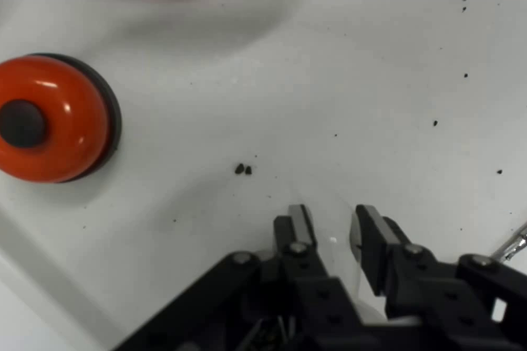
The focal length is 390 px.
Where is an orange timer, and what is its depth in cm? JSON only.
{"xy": [41, 118], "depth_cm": 18.2}
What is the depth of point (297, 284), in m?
0.103
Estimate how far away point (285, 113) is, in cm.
23.8
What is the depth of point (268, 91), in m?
0.234
